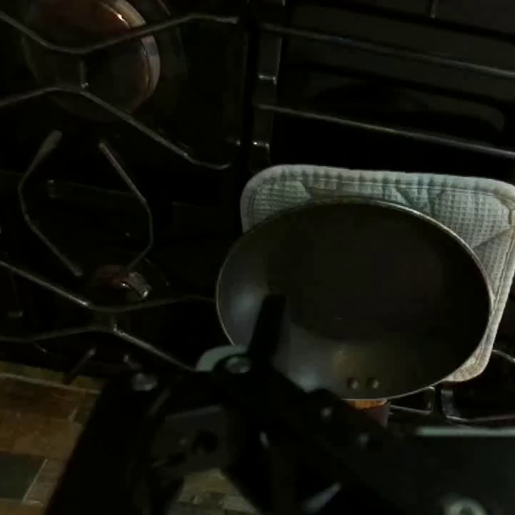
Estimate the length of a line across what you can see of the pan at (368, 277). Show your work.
True size: about 18.9 cm
Opposite edges: (224, 263), (484, 331)
Apparent size = sqrt((484 - 224)^2 + (331 - 263)^2) = 269 px
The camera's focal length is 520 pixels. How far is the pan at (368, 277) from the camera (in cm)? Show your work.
Depth = focal length * true size / apparent size = 520 * 18.9 / 269 = 36.5 cm
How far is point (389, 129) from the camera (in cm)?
35.7
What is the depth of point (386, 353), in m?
0.412
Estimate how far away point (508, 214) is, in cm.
35.6
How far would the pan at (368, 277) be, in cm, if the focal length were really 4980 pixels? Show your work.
Depth = focal length * true size / apparent size = 4980 * 18.9 / 269 = 349.9 cm
